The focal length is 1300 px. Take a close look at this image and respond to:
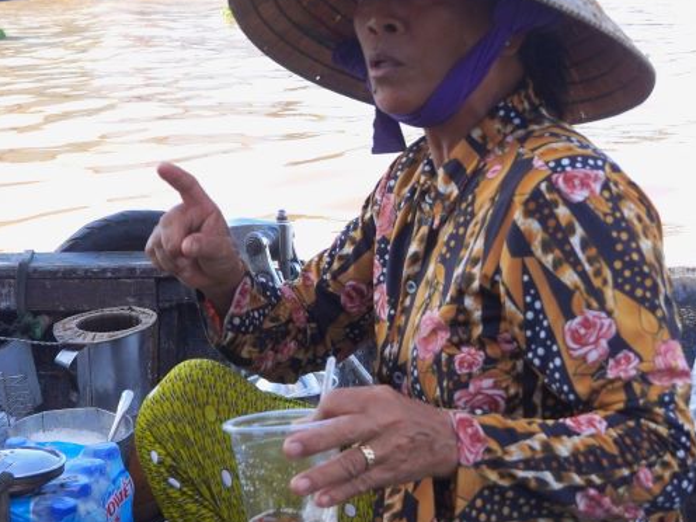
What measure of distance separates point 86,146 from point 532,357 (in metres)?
8.47

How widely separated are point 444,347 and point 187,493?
2.45 ft

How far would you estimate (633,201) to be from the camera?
5.67 feet

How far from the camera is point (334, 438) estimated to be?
1478 mm

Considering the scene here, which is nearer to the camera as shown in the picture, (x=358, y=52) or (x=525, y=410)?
(x=525, y=410)

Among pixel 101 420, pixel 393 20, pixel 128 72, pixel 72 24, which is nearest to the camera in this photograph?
pixel 393 20

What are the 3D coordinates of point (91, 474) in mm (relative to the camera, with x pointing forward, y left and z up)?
(2388, 469, -391)

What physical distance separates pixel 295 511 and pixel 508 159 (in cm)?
55

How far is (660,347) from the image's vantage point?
5.38 feet

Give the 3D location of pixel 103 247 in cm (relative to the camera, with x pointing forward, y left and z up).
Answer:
(355, 67, 4)

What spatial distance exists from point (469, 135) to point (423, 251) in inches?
7.2

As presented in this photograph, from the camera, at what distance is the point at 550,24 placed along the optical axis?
188cm

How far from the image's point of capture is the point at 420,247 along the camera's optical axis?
192 centimetres

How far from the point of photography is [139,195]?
26.6 ft

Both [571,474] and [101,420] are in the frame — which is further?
[101,420]

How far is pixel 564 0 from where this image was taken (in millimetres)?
1749

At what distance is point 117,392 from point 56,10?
20044 millimetres

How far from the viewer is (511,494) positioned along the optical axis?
1.59 metres

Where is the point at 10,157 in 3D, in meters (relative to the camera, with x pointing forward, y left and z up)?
(9.40, 2.46, 0.75)

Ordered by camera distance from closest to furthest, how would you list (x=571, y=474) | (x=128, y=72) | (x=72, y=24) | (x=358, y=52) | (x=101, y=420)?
(x=571, y=474), (x=358, y=52), (x=101, y=420), (x=128, y=72), (x=72, y=24)

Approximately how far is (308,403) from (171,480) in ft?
1.76

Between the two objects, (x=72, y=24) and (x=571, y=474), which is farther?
(x=72, y=24)

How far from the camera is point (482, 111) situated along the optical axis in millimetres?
1877
